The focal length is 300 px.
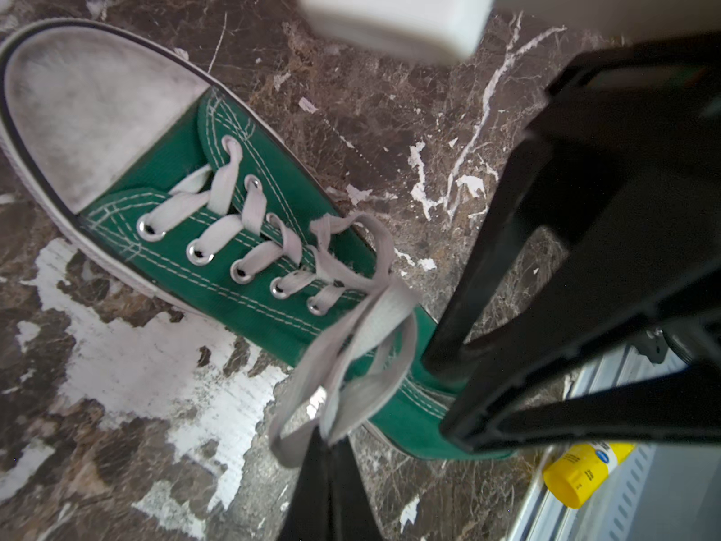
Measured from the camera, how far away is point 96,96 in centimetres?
9.5

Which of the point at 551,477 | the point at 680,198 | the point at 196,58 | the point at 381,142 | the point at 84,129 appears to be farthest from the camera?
the point at 551,477

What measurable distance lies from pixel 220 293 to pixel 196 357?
50 mm

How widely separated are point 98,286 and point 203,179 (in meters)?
0.07

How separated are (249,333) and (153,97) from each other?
0.09m

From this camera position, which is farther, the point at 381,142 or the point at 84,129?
the point at 381,142

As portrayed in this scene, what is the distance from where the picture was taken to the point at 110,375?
0.408 feet

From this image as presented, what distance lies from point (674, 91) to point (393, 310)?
3.00 inches

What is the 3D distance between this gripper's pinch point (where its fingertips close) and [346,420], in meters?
0.01

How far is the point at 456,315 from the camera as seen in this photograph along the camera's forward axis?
109 mm

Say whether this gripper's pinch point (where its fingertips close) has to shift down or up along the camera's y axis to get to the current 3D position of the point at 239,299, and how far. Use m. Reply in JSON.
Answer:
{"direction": "up", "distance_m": 0.040}

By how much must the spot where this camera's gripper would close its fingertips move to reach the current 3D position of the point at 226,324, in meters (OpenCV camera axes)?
(-0.043, -0.030, 0.024)

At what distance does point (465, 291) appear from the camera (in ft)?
0.35

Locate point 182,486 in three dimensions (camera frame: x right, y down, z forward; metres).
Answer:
(-0.086, 0.097, 0.136)

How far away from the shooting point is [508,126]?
0.26 metres

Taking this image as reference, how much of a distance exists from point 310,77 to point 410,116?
73 mm

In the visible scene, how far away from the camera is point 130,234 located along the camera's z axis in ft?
0.33

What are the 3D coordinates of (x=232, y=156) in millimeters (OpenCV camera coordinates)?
(-52, -42, 115)

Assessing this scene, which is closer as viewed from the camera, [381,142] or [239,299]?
[239,299]

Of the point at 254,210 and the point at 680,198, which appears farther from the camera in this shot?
the point at 254,210

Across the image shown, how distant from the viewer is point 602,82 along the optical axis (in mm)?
93

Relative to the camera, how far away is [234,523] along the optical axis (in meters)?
0.15

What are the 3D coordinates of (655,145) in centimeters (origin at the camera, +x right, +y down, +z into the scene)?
(5.7, -2.3, 6.6)

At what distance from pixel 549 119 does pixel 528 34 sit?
0.25 metres

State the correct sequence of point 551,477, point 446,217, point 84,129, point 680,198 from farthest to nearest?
1. point 551,477
2. point 446,217
3. point 84,129
4. point 680,198

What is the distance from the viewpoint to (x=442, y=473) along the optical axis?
0.21 metres

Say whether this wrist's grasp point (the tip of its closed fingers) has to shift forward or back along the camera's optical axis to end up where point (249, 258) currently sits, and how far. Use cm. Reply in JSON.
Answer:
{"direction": "forward", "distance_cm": 2.3}
